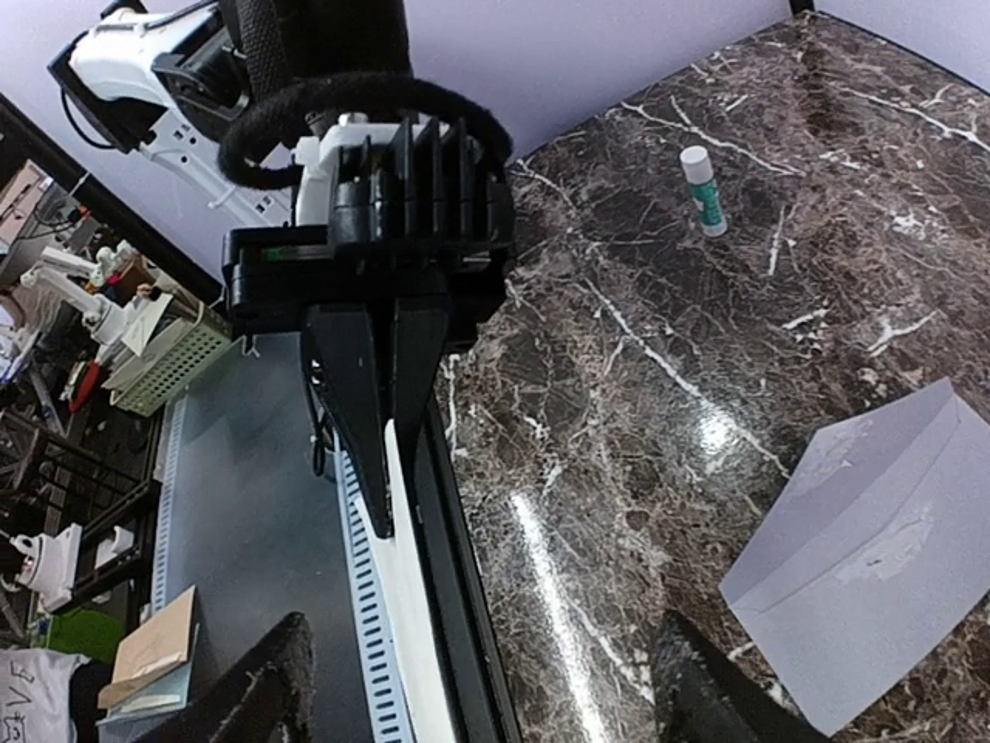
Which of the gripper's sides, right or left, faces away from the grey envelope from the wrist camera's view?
left

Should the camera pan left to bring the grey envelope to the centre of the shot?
no

